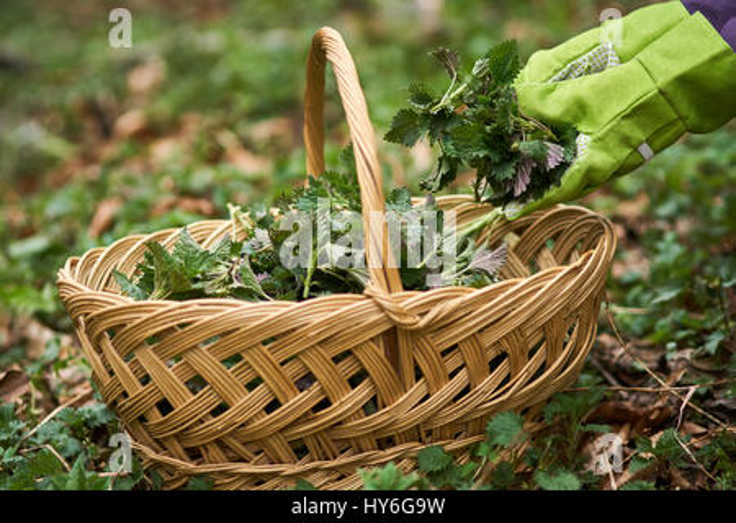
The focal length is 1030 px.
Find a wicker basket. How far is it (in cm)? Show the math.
Position in the image: (337, 342)
Opposite edges: (97, 381), (602, 288)
Size in the image = sqrt((602 - 97)**2 + (381 - 288)**2) = 513 px
Actual size ~ 37.0 cm
Distance = focal length * actual size / size in the image = 1030 * 37.0 / 513 = 74.3 cm
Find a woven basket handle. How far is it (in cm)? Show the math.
Position in the image: (360, 146)
Opposite edges: (318, 31), (390, 290)
Size in the image = sqrt((390 - 318)**2 + (290 - 31)**2) = 269 px
Actual size ~ 19.2 cm
Distance = focal length * actual size / size in the image = 1030 * 19.2 / 269 = 73.5 cm
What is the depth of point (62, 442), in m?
0.842
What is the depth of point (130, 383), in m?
0.748
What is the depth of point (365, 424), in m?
0.732
